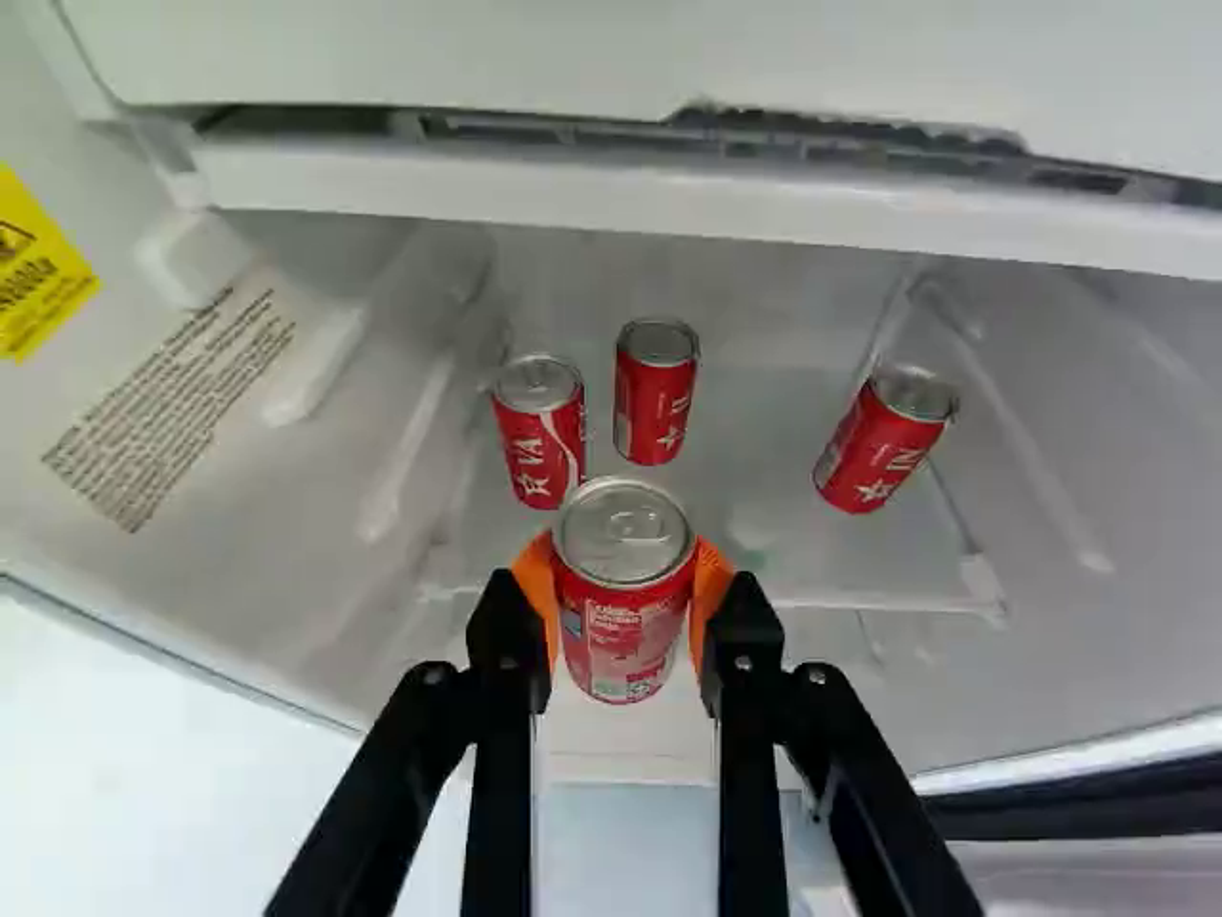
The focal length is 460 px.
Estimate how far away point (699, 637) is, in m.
0.163
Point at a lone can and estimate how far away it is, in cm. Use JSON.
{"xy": [879, 447], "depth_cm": 29.1}
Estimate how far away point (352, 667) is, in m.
0.228
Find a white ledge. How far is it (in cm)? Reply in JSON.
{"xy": [669, 218], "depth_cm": 12.2}
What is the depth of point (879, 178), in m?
0.115
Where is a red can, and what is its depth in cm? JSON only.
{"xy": [625, 621], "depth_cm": 16.5}
